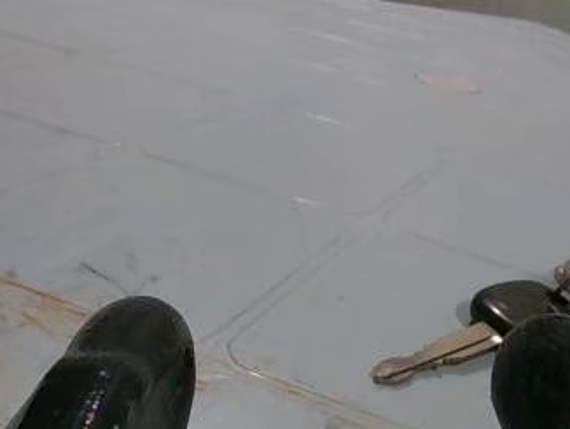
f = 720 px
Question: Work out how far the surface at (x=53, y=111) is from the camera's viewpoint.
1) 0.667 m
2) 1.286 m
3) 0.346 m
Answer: 3

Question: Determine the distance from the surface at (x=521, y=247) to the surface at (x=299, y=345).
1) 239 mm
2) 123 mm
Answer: 2

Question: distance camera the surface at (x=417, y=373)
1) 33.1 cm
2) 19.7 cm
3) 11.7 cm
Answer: 2

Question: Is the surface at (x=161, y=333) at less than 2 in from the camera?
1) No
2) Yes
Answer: 1

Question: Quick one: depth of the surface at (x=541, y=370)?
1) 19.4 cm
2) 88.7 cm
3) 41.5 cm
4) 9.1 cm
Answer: 4

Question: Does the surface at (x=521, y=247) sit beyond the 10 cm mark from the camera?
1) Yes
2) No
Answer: 1

